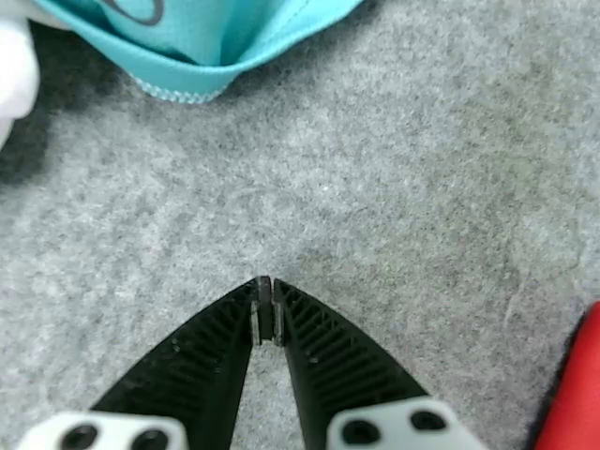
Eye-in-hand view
Input: Estimate how far from the lens the surface at 448,390 is. I need it in m. Reply in plain English.
Output: In camera coordinates, the surface at 448,390 has a depth of 0.146m.
Input: Roughly how far is the surface at 28,281 from the surface at 191,118 in the actual scene, in m? Reply in plain English.
Output: The vector from the surface at 28,281 to the surface at 191,118 has a length of 0.070m.
Input: Is it more than 0.3m from the camera to the surface at 28,281? (Y/N)
Output: N
Input: the surface at 333,385 or the surface at 286,251 nearer to camera
Reply in plain English.
Output: Of the surface at 333,385 and the surface at 286,251, the camera is closer to the surface at 333,385.
